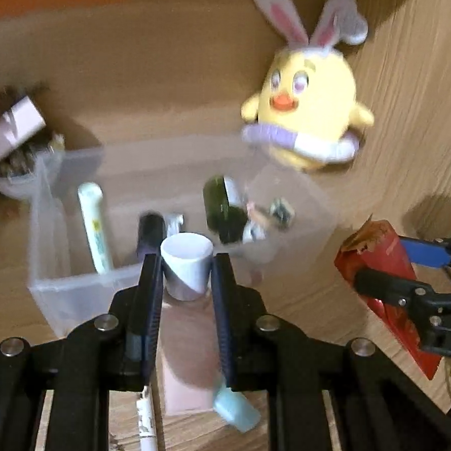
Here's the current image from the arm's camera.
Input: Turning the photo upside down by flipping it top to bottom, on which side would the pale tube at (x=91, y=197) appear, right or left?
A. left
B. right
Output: A
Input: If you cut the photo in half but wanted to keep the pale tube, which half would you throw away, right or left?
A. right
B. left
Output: A
